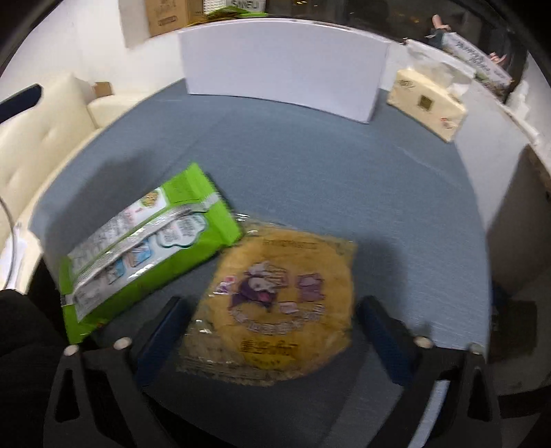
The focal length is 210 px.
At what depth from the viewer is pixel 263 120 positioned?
0.21 meters

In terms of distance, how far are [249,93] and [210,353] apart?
11.68 inches

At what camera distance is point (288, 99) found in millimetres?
232

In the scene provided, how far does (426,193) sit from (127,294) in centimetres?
25.9

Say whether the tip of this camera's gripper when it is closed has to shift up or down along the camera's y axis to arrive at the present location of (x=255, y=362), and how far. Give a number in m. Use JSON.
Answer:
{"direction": "down", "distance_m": 0.019}

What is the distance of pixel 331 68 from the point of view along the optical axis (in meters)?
0.17

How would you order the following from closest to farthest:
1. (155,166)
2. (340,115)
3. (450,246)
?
1. (450,246)
2. (155,166)
3. (340,115)

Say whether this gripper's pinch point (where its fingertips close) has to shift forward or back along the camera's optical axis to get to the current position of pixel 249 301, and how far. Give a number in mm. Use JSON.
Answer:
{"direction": "back", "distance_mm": 32}

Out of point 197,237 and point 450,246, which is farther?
point 450,246

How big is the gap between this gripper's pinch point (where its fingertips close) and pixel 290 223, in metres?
0.05

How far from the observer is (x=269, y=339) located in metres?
0.09

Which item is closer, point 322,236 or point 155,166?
point 322,236

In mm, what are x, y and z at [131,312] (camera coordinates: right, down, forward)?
(-91, 48, 108)

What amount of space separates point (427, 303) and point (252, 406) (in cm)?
13.1

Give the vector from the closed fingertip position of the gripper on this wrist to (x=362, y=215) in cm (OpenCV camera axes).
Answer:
(6.7, -5.3, 2.0)

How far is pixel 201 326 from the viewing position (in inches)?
3.71

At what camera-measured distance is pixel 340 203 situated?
154mm

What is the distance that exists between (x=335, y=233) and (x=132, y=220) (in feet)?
0.45

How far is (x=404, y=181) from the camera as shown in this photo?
171 millimetres

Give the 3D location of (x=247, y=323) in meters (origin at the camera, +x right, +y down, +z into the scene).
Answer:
(-0.011, 0.039, 0.091)

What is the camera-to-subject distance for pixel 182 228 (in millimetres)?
114

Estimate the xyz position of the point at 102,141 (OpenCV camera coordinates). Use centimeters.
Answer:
(-25.3, -14.3, 21.5)

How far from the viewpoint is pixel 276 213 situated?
0.15 metres

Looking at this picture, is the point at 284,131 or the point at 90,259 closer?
the point at 90,259

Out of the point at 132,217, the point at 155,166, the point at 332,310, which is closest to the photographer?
the point at 332,310

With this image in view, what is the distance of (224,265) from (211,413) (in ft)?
0.29
